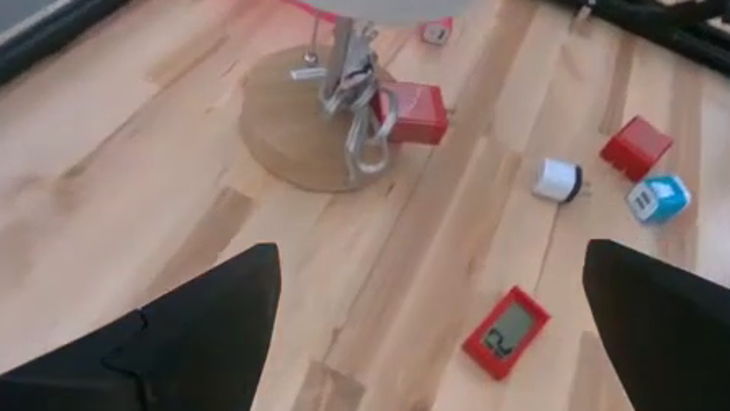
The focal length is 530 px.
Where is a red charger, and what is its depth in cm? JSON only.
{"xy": [423, 123], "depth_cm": 42.1}
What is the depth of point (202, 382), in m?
0.073
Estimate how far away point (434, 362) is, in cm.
36.6
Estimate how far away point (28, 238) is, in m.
0.353
